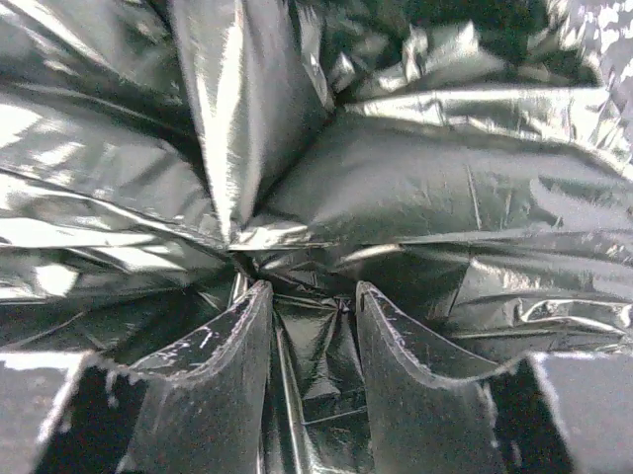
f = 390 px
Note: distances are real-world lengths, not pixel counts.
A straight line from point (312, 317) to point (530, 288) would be 0.083 metres long.
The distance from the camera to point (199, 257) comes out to 0.142 metres.
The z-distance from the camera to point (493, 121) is 0.138 metres.
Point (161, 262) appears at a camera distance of 0.140 metres.
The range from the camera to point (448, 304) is 0.143 metres.
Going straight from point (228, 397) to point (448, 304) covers 0.095 metres.
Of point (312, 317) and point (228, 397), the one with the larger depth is point (312, 317).
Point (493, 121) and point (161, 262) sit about 0.130 metres from each other.
